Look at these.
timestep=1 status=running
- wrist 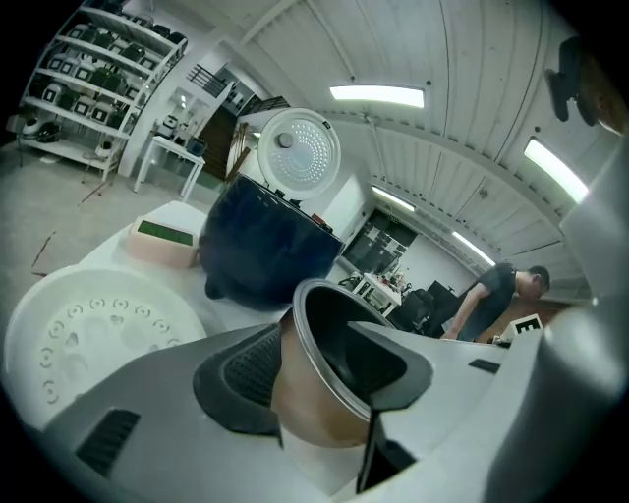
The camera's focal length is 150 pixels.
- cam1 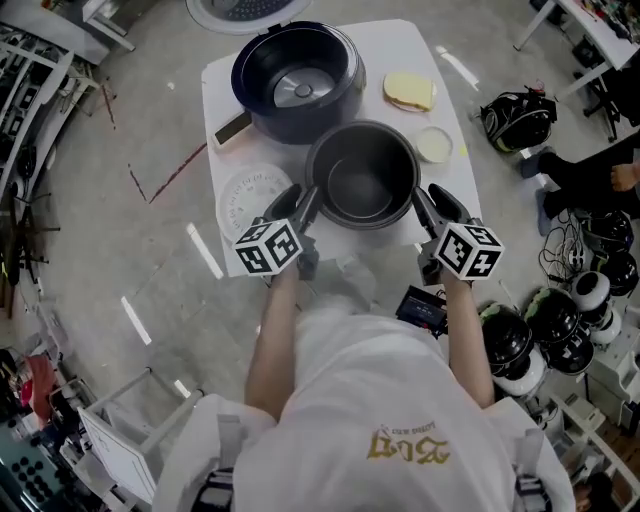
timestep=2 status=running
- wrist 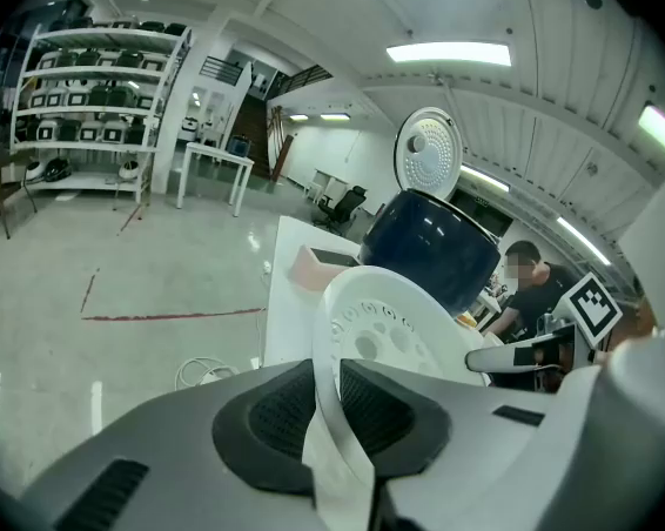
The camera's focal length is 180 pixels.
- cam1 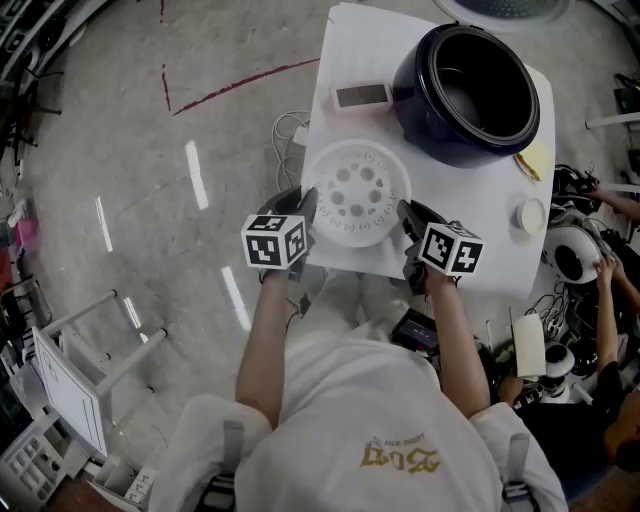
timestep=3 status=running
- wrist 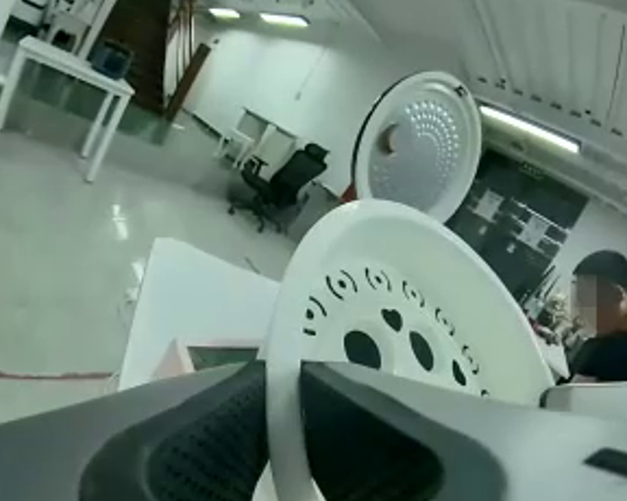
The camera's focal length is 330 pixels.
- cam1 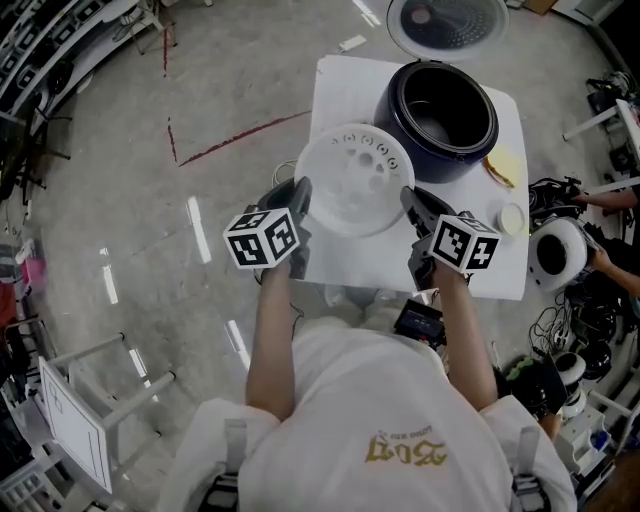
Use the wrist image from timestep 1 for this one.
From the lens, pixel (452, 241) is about three thousand one hundred eighty-nine millimetres away.
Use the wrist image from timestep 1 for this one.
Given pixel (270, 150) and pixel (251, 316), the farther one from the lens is pixel (270, 150).
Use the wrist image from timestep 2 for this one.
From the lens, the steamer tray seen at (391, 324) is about one hundred seventy-nine millimetres away.
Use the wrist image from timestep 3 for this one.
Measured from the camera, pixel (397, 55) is three thousand four hundred seventy-two millimetres away.
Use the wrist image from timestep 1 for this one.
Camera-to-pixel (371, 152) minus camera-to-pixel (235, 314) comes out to two thousand five hundred forty-four millimetres.
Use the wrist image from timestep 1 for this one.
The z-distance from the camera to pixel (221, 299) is two hundred forty-five millimetres.
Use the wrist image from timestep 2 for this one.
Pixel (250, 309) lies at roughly one thousand ninety-seven millimetres from the camera.
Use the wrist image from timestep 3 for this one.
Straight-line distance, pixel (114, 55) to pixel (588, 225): five thousand seven hundred fifteen millimetres.
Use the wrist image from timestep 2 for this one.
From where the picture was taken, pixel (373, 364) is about ninety-seven millimetres away.
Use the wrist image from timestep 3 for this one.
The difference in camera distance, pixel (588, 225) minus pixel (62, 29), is one thousand fifty-one millimetres.
